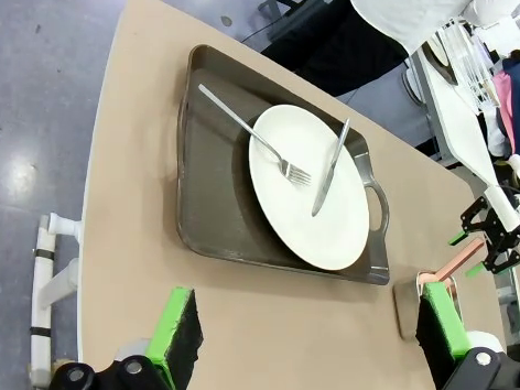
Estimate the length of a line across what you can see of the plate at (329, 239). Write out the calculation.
True span ≈ 25.2 cm
Edges: (272, 107), (346, 267)
Span in pixels = √((346 − 272)² + (267 − 107)²) = 176 px
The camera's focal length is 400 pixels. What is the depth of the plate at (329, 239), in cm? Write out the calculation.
Depth = focal length × true span ÷ span in pixels = 400 × 25.2 ÷ 176 = 57.3 cm
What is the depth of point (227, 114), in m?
0.486
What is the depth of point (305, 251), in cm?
51.8
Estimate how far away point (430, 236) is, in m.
0.876
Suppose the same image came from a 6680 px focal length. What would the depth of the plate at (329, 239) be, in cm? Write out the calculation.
Depth = focal length × true span ÷ span in pixels = 6680 × 25.2 ÷ 176 = 956.5 cm
